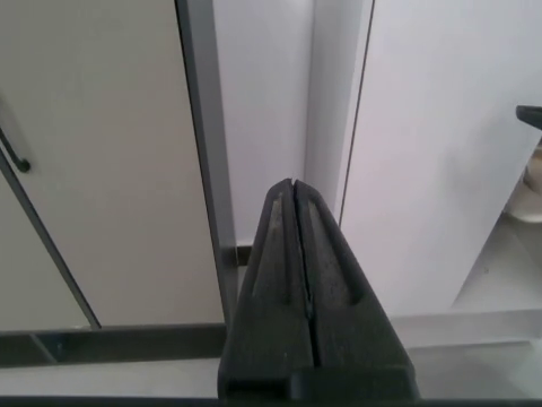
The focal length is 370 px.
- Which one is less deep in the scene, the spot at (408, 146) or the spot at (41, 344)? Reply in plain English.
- It's the spot at (408, 146).
